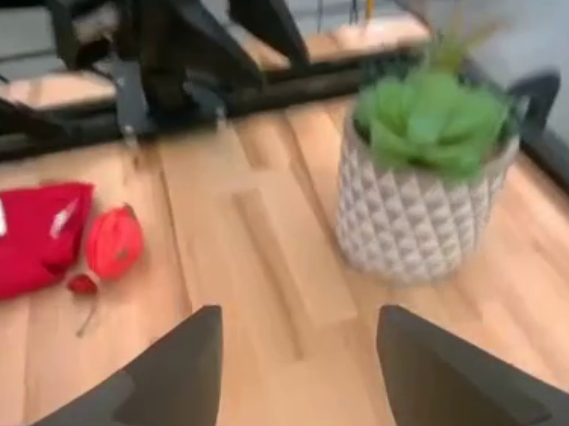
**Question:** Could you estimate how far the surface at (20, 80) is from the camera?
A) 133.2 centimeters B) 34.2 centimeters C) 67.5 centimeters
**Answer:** C)

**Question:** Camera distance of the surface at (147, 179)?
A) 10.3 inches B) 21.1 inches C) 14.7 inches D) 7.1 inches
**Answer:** B)

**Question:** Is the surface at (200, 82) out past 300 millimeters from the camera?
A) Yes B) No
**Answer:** A)

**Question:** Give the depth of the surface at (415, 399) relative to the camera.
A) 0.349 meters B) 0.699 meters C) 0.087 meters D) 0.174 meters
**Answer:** C)

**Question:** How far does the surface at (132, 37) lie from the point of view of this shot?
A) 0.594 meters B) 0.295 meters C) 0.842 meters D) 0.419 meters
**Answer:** B)

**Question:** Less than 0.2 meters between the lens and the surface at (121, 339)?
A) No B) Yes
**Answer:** A)

